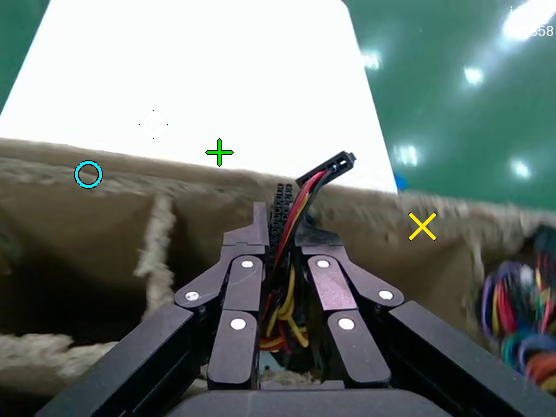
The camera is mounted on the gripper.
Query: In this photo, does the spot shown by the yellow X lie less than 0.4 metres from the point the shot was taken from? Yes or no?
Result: Yes.
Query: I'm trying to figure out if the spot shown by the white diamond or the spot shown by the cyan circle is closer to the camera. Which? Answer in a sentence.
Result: Out of the spot shown by the white diamond and the spot shown by the cyan circle, closest to the camera is the spot shown by the cyan circle.
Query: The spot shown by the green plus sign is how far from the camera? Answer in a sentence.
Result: The camera is separated from the spot shown by the green plus sign by 0.552 metres.
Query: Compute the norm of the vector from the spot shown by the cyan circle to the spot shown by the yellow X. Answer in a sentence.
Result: The 3D distance between the spot shown by the cyan circle and the spot shown by the yellow X comes to 0.193 metres.
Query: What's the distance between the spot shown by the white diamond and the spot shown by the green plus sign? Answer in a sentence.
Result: A string stretched from the spot shown by the white diamond to the spot shown by the green plus sign would measure 0.105 metres.
